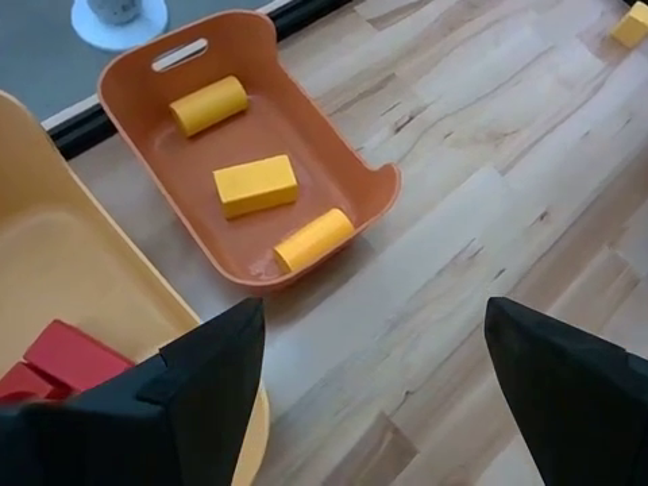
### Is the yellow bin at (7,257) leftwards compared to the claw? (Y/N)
Y.

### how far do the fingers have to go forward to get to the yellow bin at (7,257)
~20.2 cm.

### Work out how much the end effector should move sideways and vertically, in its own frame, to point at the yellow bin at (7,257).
Left: 25.3 cm; down: 6.1 cm.

